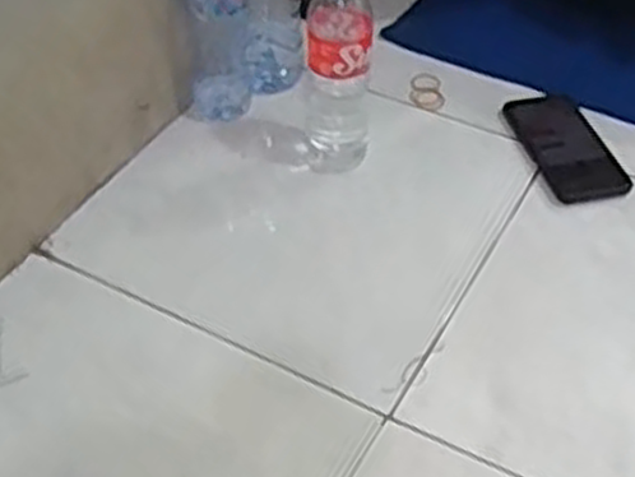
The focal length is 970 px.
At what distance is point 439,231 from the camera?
0.95 m

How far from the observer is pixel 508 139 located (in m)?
1.05

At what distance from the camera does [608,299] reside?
0.89 metres

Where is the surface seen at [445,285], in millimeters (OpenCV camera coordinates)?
(119, 43, 905)

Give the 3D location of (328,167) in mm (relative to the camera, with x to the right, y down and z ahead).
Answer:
(11, -74, 1009)

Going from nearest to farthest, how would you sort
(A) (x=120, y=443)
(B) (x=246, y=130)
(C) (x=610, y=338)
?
(A) (x=120, y=443) < (C) (x=610, y=338) < (B) (x=246, y=130)

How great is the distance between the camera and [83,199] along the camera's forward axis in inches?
37.70

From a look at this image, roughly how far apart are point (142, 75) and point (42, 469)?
403mm

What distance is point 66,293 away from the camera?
2.888 ft

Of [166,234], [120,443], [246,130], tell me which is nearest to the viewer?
[120,443]

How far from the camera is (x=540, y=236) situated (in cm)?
94.9

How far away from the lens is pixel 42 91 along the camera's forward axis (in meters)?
0.83

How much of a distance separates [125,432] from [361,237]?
1.014 ft

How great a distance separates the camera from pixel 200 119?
3.404 ft

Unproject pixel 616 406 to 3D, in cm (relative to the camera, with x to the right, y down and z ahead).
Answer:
(24.1, 13.5, 79.4)

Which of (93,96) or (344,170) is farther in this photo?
(344,170)

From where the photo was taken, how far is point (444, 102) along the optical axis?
1090mm

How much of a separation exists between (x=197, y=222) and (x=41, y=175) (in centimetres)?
15.9

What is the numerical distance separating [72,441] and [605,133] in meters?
0.64

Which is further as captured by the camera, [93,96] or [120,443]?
[93,96]

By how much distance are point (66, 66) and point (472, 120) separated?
0.46 m

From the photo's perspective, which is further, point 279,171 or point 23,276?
point 279,171

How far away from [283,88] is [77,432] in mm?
498
